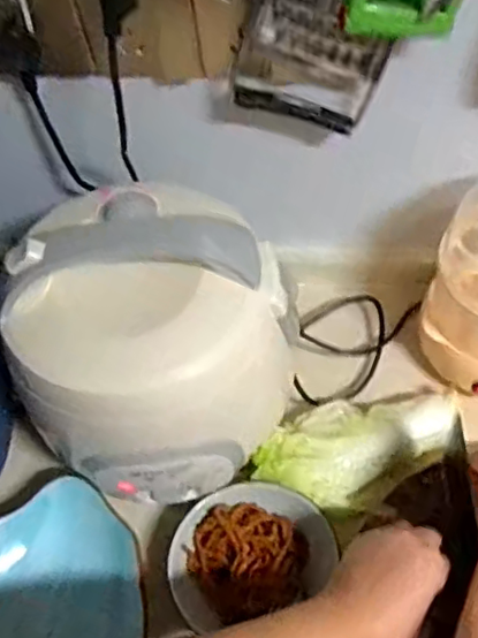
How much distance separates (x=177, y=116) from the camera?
0.65 metres

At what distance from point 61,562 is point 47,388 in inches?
7.56

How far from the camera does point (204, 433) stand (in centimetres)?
54.4

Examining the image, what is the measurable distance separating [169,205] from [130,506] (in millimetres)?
270

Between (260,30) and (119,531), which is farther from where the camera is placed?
(119,531)

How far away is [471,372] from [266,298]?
23.8cm

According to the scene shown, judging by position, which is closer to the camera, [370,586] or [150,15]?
[370,586]

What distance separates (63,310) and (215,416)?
5.30 inches

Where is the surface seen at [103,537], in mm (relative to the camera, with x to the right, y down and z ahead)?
(-122, 196, 635)

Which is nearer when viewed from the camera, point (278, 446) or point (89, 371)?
point (89, 371)

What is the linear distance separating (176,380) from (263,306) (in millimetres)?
87

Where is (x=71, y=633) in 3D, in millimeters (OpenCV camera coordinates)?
(-145, 273, 606)

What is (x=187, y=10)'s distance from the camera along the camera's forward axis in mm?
562

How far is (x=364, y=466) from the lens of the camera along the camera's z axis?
622 mm

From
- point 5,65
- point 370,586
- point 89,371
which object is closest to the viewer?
point 370,586

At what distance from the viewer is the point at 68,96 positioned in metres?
0.64

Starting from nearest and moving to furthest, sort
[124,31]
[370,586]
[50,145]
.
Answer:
[370,586] < [124,31] < [50,145]

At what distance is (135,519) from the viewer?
643mm

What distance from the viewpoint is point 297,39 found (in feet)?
1.84

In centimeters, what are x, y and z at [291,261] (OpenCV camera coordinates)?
(5.6, -5.8, 76.0)

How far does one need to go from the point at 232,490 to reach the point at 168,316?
0.17 m

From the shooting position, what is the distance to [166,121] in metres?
0.65

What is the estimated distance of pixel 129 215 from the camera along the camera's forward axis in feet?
1.87
